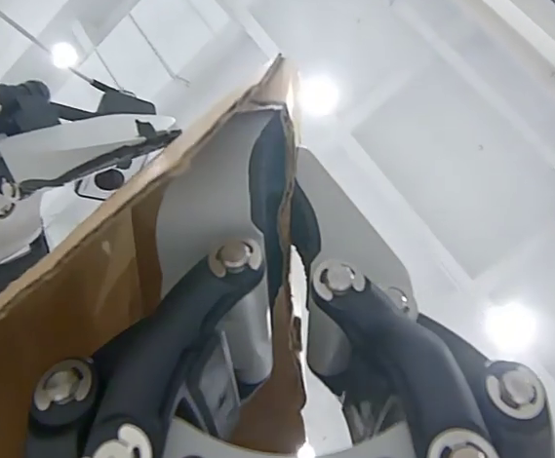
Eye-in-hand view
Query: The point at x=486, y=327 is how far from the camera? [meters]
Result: Its depth is about 7.42 metres.
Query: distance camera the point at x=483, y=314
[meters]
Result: Looks like 7.42 metres.
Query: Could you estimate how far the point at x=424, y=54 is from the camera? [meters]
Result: Somewhere near 7.17 metres.
